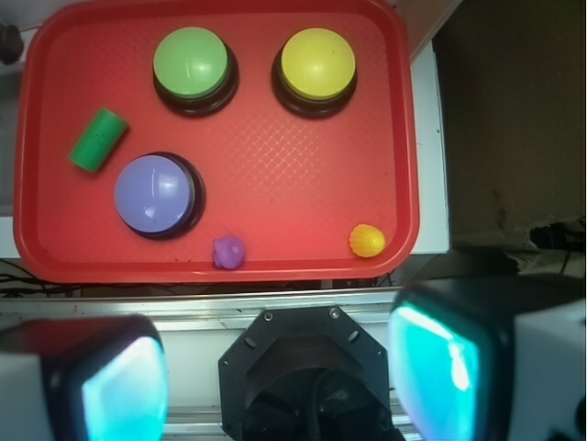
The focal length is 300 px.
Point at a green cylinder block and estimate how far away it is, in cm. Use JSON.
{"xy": [98, 141], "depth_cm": 28.5}
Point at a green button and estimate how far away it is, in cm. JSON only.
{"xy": [191, 63], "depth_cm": 27.8}
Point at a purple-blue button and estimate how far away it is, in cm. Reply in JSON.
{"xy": [158, 195], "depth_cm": 27.7}
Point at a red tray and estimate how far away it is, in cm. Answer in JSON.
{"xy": [275, 164], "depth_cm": 31.0}
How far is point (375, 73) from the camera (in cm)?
31.9
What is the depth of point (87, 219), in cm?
30.3
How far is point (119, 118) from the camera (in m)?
0.290
